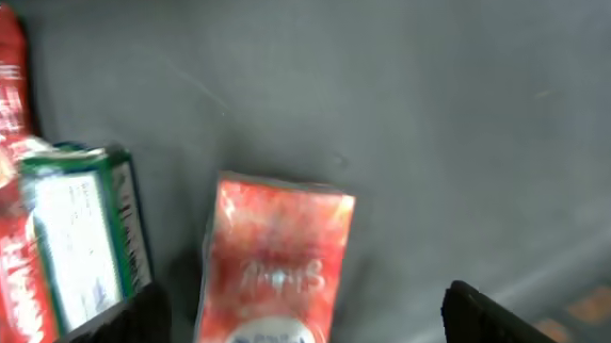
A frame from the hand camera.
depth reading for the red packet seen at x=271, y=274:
11 centimetres
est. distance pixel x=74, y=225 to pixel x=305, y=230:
7 centimetres
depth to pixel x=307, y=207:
12 centimetres
